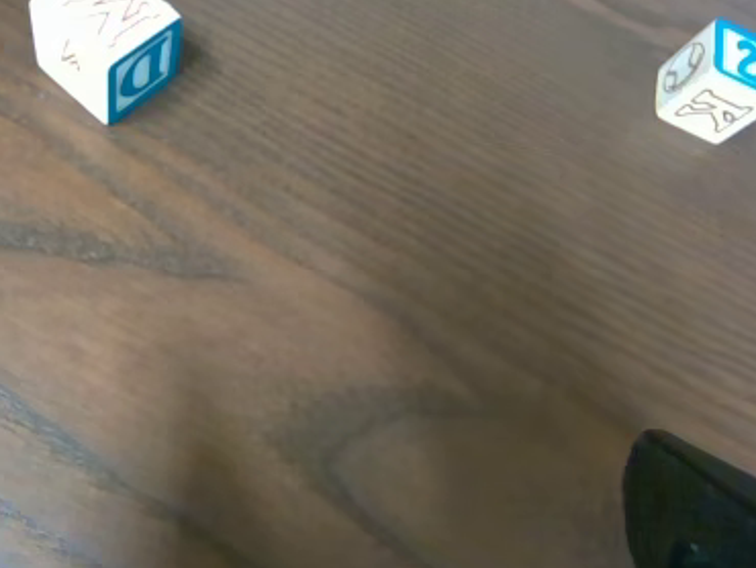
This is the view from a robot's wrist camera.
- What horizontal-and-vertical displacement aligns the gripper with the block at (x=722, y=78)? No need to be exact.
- About 15cm right and 3cm up.
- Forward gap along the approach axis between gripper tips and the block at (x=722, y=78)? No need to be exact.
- Looks like 17cm.
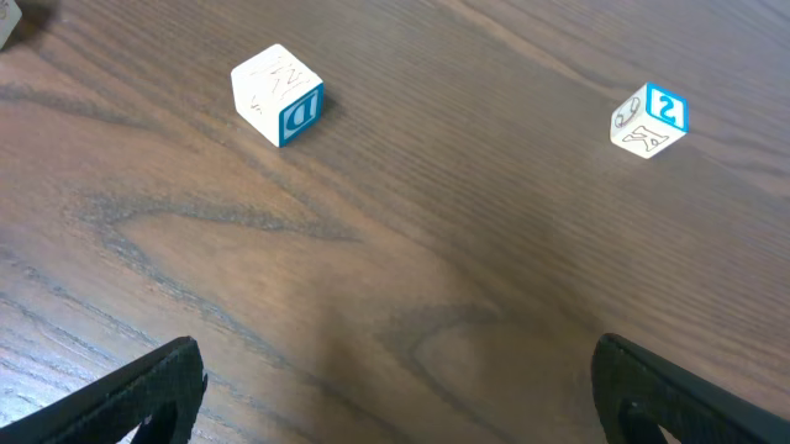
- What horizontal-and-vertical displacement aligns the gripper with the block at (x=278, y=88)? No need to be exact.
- About 5cm left and 5cm up.
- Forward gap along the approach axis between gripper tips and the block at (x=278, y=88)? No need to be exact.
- Looks like 11cm.
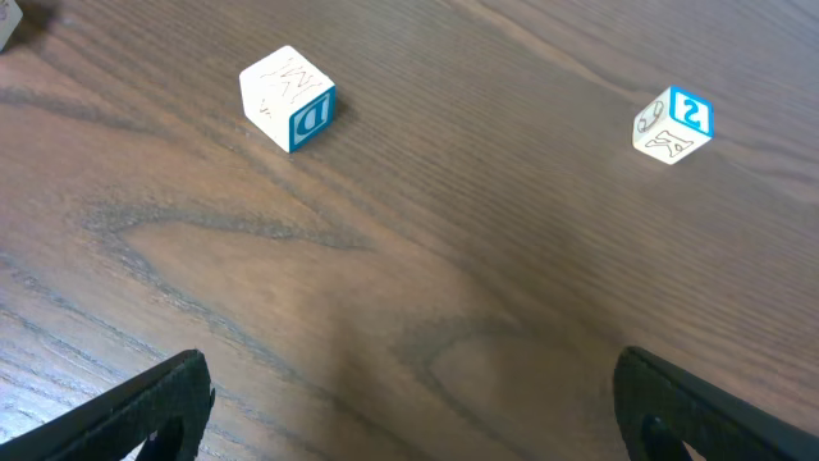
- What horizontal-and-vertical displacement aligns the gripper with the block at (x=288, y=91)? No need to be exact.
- About 5cm left and 5cm up.
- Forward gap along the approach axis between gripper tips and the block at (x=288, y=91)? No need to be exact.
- Looks like 11cm.
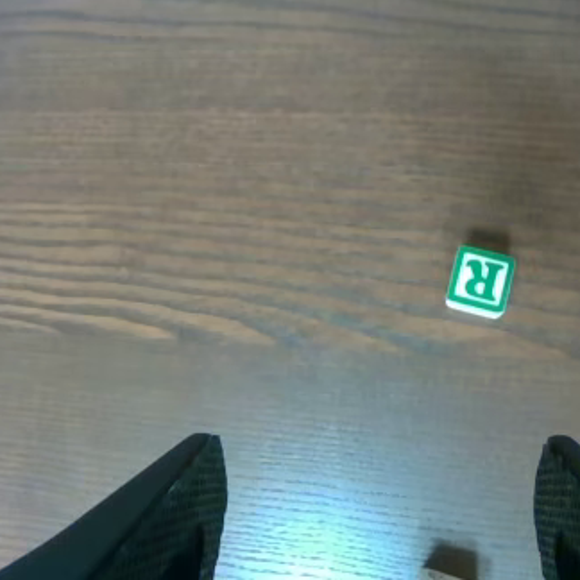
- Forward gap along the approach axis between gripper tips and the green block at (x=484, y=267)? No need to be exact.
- Looks like 19cm.
